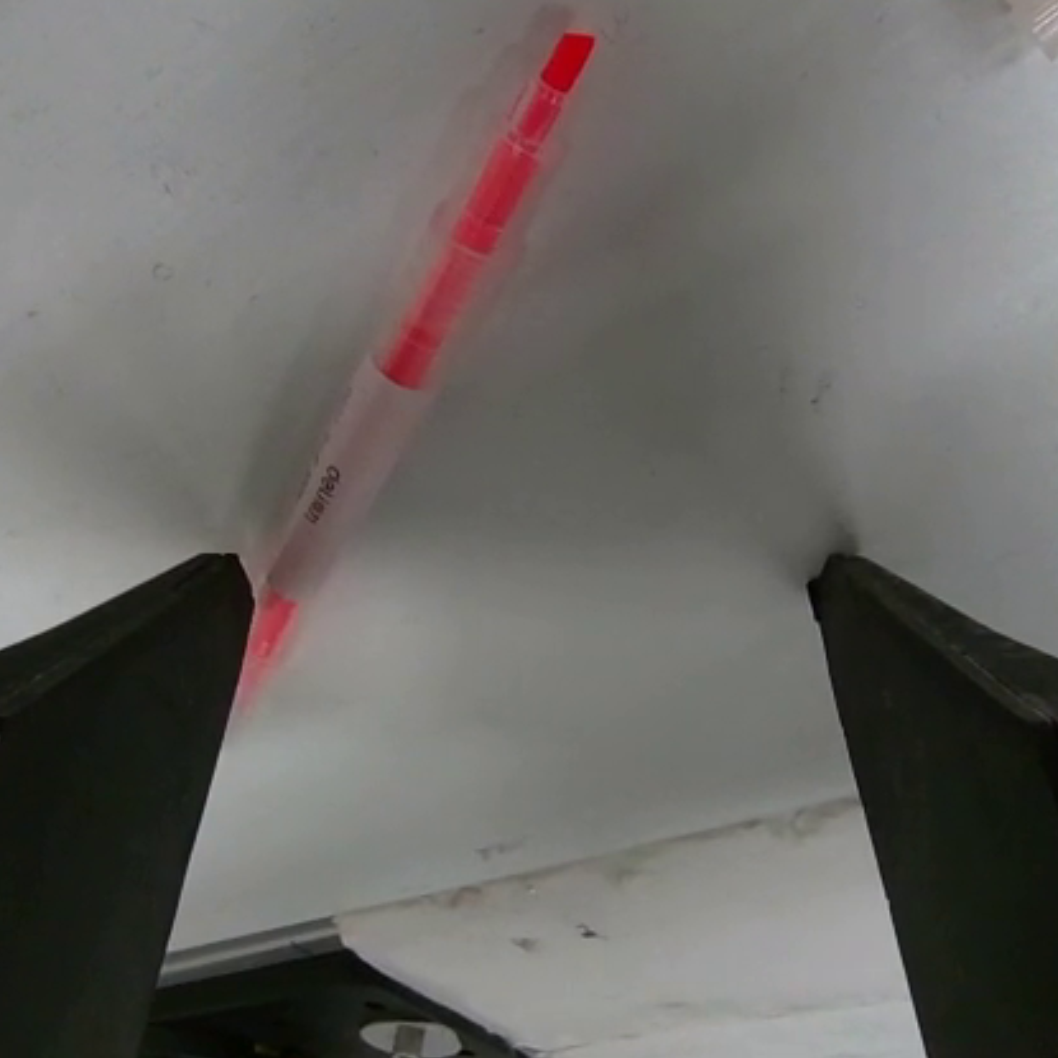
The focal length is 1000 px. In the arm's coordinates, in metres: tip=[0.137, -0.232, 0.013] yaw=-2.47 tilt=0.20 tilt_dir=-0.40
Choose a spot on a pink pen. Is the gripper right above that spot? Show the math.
Pink pen: pixel (391, 388)
Going straight down, the gripper lands at: (533, 561)
Gap right in the picture ≈ -0.017 m
Gap up in the picture ≈ 0.031 m
Picture right, in the arm's axes = (cos(yaw), sin(yaw)) = (cos(-2.47), sin(-2.47)) = (-0.783, -0.622)
Picture up, in the arm's axes = (-sin(yaw), cos(yaw)) = (0.622, -0.783)
Move = gap right · picture right + gap up · picture up = -0.017 · (-0.783, -0.622) + 0.031 · (0.622, -0.783) = (0.033, -0.014) m
New position = tip + move = (0.137, -0.232) + (0.033, -0.014) = (0.170, -0.246) m
Distance to move = √(0.033² + (-0.014)²) = 0.036 m
Lined up (within 0.02 m)? 0.036 ≥ 0.02, so no
